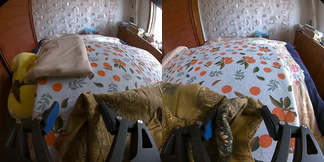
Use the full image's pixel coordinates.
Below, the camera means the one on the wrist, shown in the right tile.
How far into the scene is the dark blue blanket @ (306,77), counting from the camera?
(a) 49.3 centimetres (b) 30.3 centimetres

(a) 49.3 centimetres

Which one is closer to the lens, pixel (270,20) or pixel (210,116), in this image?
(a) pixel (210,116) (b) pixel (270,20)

(a) pixel (210,116)

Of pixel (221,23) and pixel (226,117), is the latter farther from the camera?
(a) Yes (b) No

(b) No

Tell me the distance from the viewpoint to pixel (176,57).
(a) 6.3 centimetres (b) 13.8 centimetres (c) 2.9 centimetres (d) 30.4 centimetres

(d) 30.4 centimetres

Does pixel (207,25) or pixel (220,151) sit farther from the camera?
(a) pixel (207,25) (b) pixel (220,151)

(a) pixel (207,25)

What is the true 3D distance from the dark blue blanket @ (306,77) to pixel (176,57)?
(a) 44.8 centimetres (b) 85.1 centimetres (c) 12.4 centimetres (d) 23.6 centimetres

(b) 85.1 centimetres

